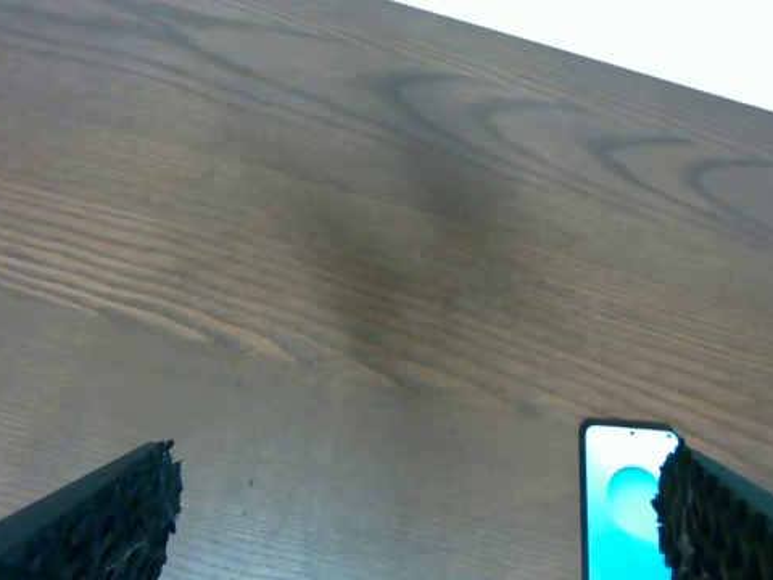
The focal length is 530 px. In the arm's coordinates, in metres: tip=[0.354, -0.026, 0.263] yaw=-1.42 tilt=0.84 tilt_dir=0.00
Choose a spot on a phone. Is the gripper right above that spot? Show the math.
Phone: at (625, 445)
Where the gripper would land: (349, 486)
Error right in the picture: about 0.195 m
Error up in the picture: about 0.030 m
Picture right, in the arm's axes = (cos(yaw), sin(yaw)) = (cos(-1.42), sin(-1.42)) = (0.150, -0.989)
Picture up, in the arm's axes = (-sin(yaw), cos(yaw)) = (0.989, 0.150)
Move = error right * picture right + error up * picture up = 0.195 * (0.150, -0.989) + 0.030 * (0.989, 0.150) = (0.059, -0.188) m
Target = tip + move = (0.354, -0.026) + (0.059, -0.188) = (0.413, -0.214) m
Length of the move = sqrt(0.059^2 + (-0.188)^2) = 0.197 m
Lined up (within 0.02 m)? 0.197 >= 0.02, so no
